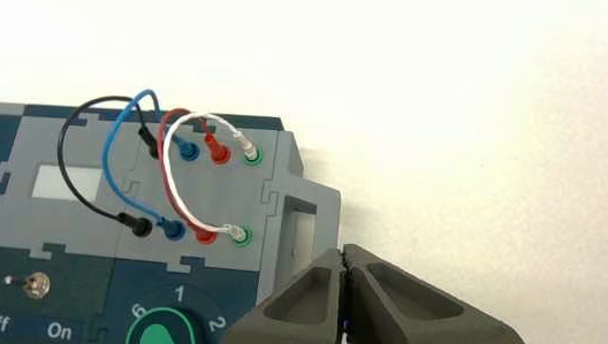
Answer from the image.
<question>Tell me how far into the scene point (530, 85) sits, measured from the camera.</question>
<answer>0.39 m</answer>
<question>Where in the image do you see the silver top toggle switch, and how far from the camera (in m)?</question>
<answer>(37, 285), 0.33 m</answer>
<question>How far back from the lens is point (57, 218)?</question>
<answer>0.35 m</answer>
